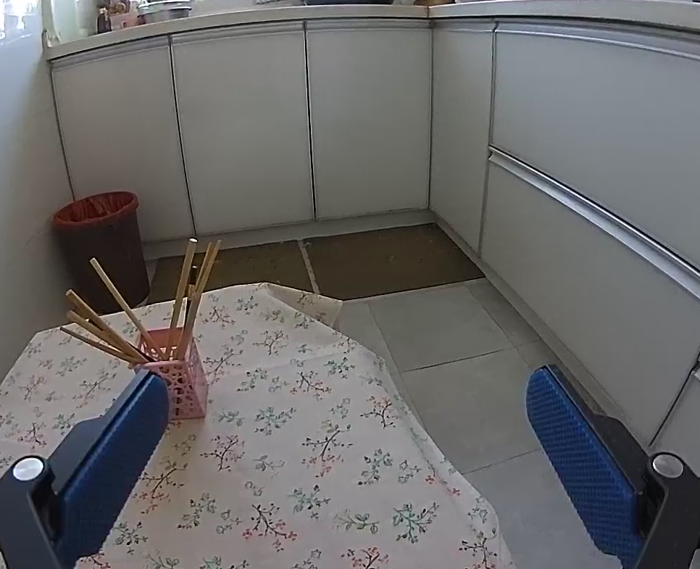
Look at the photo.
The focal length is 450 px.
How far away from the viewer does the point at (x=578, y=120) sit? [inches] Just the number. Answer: 27.8
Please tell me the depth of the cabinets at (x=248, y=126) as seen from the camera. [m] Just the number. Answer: 1.261
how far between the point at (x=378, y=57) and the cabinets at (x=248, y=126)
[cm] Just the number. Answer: 45.1
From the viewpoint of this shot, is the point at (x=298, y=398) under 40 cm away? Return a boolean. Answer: False
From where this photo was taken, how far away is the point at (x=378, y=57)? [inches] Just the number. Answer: 48.5
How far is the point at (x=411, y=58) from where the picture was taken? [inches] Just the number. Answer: 49.3
